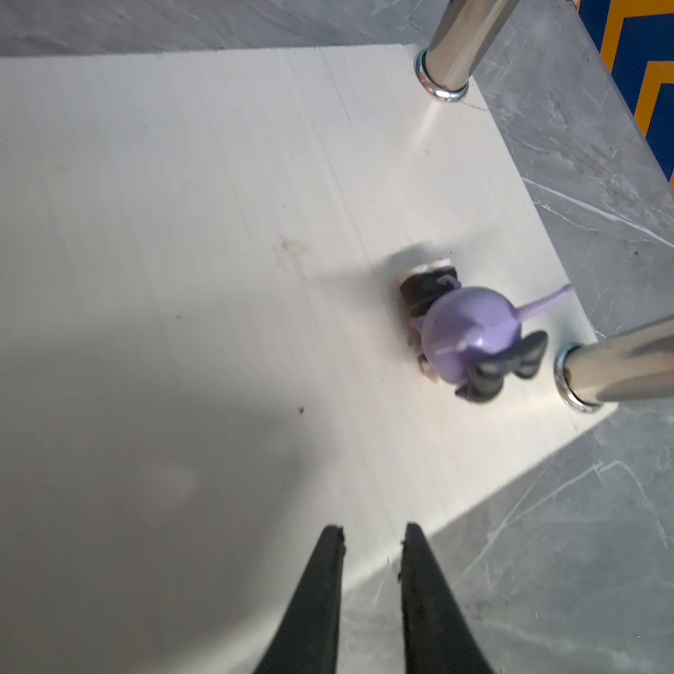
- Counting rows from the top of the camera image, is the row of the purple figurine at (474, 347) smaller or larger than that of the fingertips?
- Smaller.
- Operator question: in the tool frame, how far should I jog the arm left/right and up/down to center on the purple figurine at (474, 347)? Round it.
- 3 centimetres right, 3 centimetres up.
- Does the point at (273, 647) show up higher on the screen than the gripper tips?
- No.
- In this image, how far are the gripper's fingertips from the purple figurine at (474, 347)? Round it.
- 6 centimetres.
